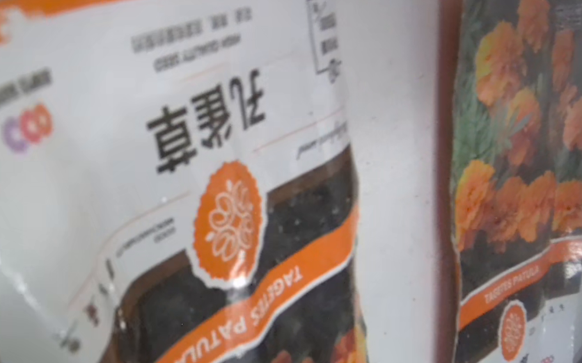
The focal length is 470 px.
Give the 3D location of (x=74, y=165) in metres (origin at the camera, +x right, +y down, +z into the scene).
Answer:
(-0.031, -0.002, 0.063)

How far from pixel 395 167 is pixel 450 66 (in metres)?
0.040

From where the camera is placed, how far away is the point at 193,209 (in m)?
0.084

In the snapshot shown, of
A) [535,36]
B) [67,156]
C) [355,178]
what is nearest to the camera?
[67,156]

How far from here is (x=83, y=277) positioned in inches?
2.53

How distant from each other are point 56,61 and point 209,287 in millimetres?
48

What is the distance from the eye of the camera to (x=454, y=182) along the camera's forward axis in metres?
0.179

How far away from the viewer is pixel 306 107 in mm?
107

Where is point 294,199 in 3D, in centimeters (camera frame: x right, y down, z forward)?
(0.0, 0.4, 10.7)

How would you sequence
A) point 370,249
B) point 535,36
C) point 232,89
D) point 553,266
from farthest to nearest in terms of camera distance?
point 553,266
point 535,36
point 370,249
point 232,89

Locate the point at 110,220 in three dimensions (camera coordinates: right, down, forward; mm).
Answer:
(-28, 6, 69)

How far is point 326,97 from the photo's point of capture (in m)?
0.112

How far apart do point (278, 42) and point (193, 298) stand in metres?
0.050

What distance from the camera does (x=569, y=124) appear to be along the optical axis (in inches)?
9.77

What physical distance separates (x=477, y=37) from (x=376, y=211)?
6.5 centimetres

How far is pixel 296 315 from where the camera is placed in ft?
0.366

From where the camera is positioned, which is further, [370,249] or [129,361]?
[370,249]

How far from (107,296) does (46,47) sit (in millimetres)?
36

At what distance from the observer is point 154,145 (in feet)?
0.247

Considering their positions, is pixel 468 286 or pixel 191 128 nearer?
pixel 191 128

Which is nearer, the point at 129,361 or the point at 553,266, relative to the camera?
the point at 129,361

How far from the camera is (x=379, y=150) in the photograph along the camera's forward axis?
149 mm

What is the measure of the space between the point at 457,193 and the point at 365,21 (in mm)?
71
